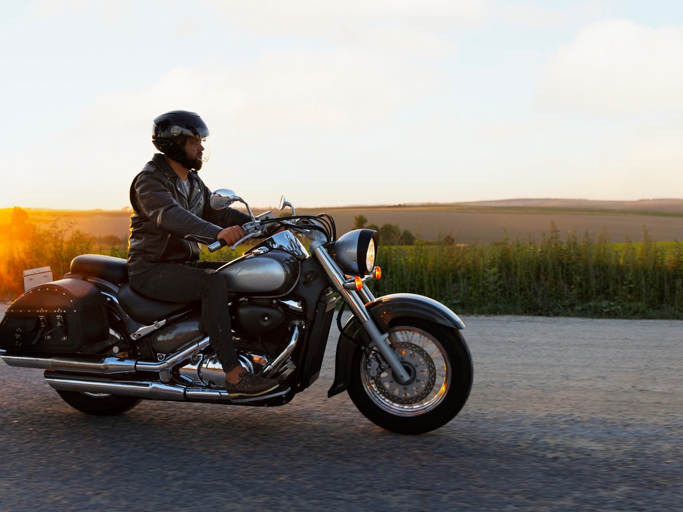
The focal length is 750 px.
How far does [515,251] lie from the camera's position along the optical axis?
12.7m

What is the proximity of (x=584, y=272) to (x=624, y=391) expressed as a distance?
6.52 metres

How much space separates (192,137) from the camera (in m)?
5.08

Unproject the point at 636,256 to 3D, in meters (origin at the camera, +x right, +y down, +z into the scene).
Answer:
(4.81, 0.02, 12.27)

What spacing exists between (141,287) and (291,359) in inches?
44.2

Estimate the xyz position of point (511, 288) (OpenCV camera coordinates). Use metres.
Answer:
(2.73, 0.53, 12.13)

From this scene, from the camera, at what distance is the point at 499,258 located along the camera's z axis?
12571mm

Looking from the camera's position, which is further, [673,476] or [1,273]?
[1,273]

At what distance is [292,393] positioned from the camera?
473 centimetres

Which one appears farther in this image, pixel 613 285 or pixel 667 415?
pixel 613 285

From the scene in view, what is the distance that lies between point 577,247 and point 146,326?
30.0 ft

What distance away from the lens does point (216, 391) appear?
4702 mm

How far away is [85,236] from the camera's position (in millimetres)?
15013

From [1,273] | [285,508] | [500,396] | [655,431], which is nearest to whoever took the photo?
[285,508]

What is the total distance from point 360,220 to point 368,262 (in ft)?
21.4

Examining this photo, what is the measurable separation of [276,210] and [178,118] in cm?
92

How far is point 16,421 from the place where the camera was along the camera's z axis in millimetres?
5262

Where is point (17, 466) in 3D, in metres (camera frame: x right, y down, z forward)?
(-1.84, 1.20, 4.31)

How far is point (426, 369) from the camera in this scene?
186 inches

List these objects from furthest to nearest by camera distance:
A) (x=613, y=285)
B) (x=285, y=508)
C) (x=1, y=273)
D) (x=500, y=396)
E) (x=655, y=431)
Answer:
(x=1, y=273)
(x=613, y=285)
(x=500, y=396)
(x=655, y=431)
(x=285, y=508)

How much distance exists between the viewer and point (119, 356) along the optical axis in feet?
16.6

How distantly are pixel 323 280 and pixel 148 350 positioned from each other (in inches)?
50.2

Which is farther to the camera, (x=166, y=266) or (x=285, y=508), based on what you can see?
(x=166, y=266)
